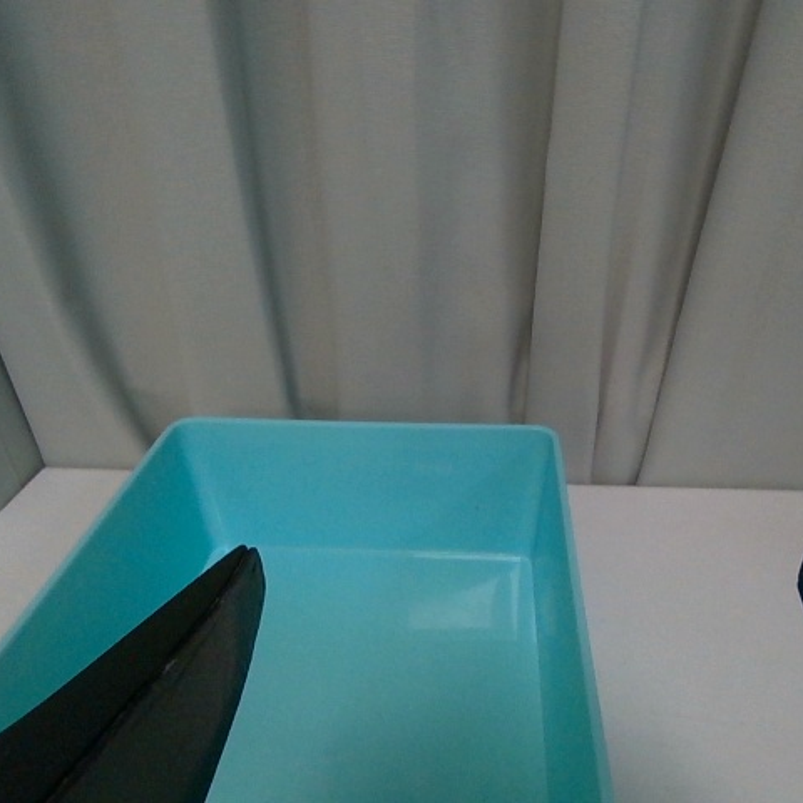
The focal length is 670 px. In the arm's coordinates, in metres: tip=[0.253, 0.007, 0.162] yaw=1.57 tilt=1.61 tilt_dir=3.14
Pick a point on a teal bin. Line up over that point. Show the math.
Teal bin: pixel (360, 427)
Going straight down, the gripper lands: below the image
Offset right in the image ≈ -0.065 m
Offset up in the image ≈ 0.277 m
Image right, in the arm's axes = (cos(yaw), sin(yaw)) = (cos(1.57), sin(1.57)) = (0.001, 1.000)
Image up, in the arm's axes = (-sin(yaw), cos(yaw)) = (-1.000, 0.001)
Move = offset right · image right + offset up · image up = -0.065 · (0.001, 1.000) + 0.277 · (-1.000, 0.001) = (-0.277, -0.065) m
New position = tip + move = (0.253, 0.007) + (-0.277, -0.065) = (-0.024, -0.058) m
Distance to move = √((-0.277)² + (-0.065)²) = 0.285 m
Already lined up (within 0.02 m)? 0.285 ≥ 0.02, so no
